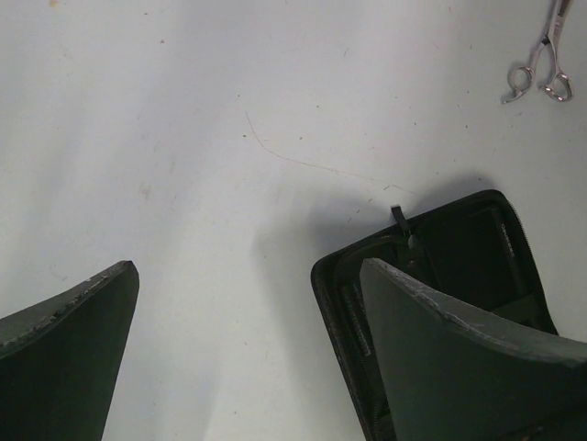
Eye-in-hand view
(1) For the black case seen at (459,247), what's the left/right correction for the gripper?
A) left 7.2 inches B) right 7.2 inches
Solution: B
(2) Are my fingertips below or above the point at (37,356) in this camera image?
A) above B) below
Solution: A
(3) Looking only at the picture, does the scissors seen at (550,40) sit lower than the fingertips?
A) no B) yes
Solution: A
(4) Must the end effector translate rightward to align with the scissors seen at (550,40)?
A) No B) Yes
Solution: B
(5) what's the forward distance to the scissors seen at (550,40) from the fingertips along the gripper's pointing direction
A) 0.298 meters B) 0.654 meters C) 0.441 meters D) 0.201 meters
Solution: A
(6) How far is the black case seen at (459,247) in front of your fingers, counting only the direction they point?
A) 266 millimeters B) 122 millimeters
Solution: B
